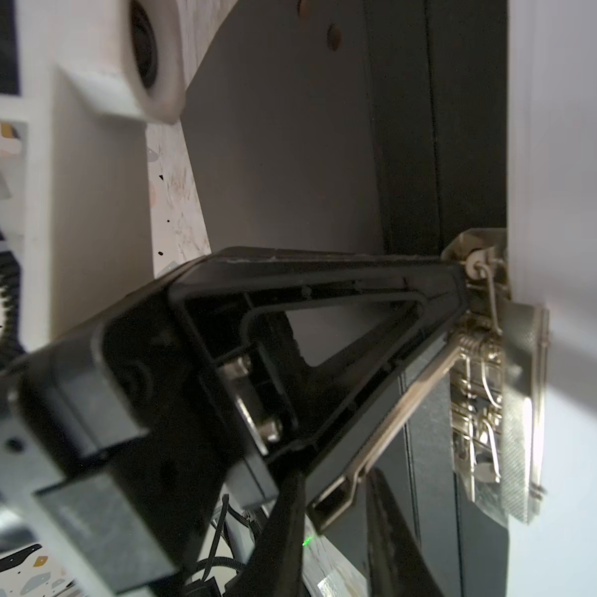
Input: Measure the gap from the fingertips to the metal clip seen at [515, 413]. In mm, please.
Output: 59mm
